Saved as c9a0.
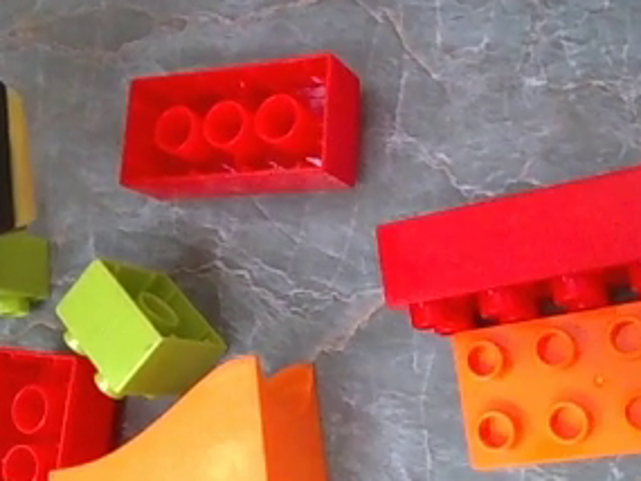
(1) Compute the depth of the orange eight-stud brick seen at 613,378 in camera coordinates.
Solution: About 191 mm
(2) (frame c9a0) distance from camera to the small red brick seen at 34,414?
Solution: About 249 mm
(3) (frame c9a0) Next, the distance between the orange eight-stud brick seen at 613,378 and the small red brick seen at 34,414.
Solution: About 156 mm
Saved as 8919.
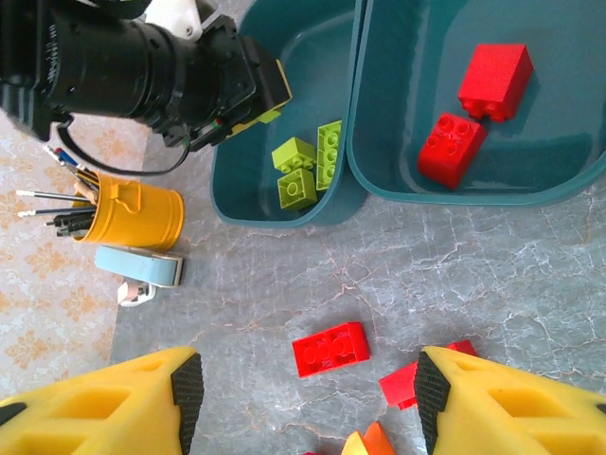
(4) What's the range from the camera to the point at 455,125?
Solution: About 266 mm
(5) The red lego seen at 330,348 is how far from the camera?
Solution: About 304 mm
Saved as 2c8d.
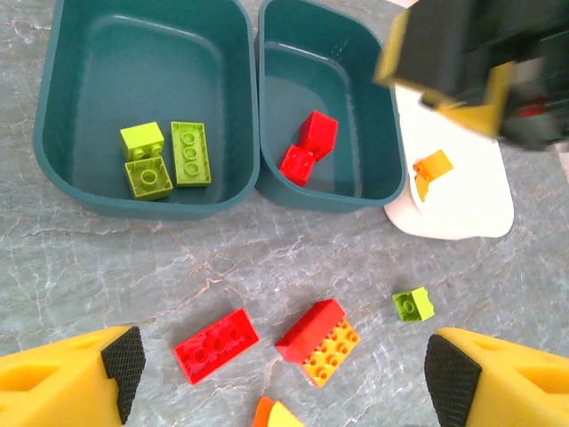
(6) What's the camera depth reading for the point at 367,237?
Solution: About 404 mm
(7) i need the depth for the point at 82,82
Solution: About 320 mm
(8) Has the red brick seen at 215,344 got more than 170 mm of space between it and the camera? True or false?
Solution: True
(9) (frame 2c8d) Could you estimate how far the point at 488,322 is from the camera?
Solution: About 439 mm
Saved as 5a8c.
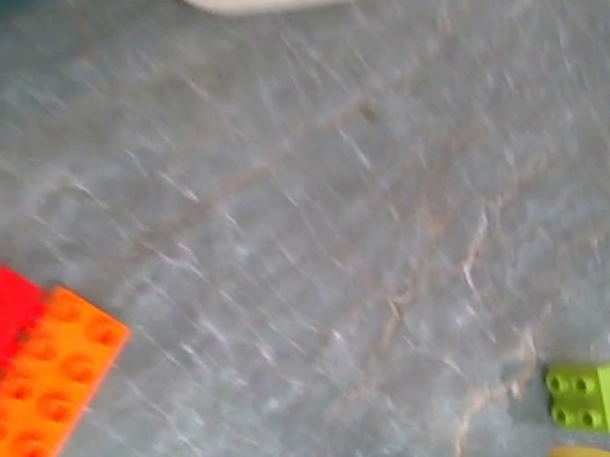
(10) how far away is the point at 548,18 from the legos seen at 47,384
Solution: About 336 mm
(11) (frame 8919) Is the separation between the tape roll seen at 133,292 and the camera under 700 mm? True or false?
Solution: True
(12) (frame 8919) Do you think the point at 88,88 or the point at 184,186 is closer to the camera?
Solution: The point at 88,88
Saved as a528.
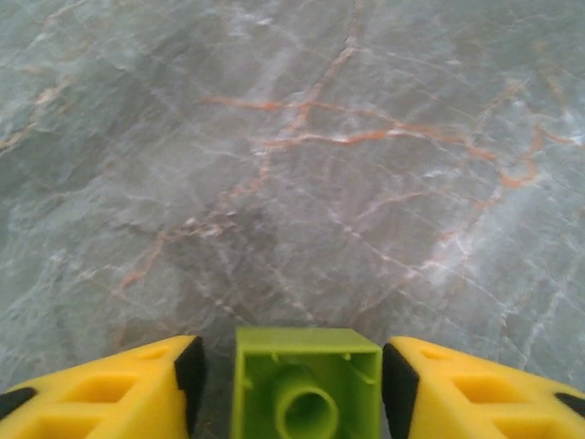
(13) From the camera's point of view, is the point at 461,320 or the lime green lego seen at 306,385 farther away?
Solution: The point at 461,320
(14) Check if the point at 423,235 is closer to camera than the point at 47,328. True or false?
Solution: False
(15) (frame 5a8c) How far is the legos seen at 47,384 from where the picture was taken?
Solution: About 246 mm
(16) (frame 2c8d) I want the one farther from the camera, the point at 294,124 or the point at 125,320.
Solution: The point at 294,124
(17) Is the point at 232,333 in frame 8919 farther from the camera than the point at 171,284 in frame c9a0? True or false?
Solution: True
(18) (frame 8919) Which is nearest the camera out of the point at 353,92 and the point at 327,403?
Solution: The point at 353,92
